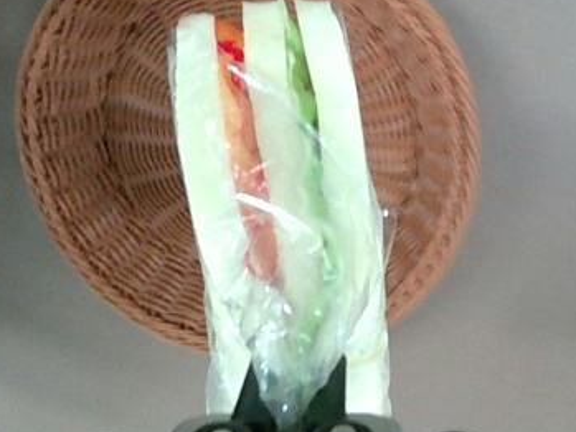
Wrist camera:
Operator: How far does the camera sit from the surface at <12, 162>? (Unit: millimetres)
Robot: 503 mm
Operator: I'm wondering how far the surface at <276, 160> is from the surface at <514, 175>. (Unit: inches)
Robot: 12.4 in
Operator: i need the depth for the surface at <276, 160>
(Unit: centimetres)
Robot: 14.8 cm
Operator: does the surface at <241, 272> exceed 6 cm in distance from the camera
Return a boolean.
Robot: true
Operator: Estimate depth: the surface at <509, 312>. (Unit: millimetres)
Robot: 458 mm
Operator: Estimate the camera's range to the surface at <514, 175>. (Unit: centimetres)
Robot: 42.1 cm
